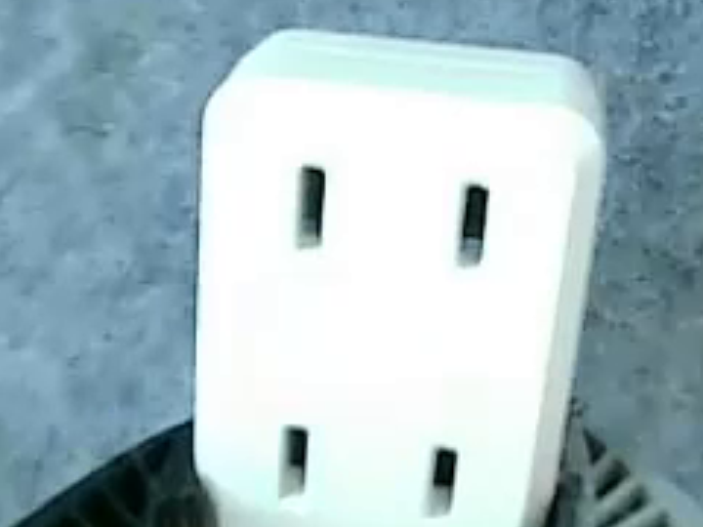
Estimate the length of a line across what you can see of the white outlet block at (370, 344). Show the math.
True size: about 3.2 cm
Endpoints: (198, 328), (572, 364)
Apparent size = sqrt((572 - 198)^2 + (364 - 328)^2) = 376 px
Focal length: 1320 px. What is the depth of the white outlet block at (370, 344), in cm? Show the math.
Distance = focal length * true size / apparent size = 1320 * 3.2 / 376 = 11.2 cm
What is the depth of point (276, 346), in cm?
11.2
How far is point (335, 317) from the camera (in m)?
0.110
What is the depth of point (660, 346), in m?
0.151
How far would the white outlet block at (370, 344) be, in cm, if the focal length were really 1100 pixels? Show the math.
Distance = focal length * true size / apparent size = 1100 * 3.2 / 376 = 9.4 cm
